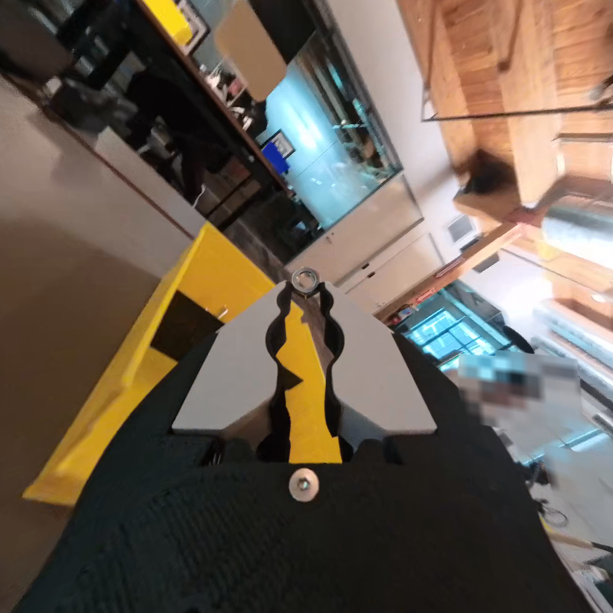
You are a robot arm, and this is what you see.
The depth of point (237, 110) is one hundred seventy-four centimetres.
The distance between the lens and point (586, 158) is two hundred sixty-three centimetres.
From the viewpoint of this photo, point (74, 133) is forty-two centimetres away.
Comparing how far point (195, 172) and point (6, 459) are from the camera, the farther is point (195, 172).
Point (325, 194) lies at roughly three hundred ninety-four centimetres from the camera.
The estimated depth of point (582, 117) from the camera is two hundred forty-four centimetres.
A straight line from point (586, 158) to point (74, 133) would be four hundred eleven centimetres long.
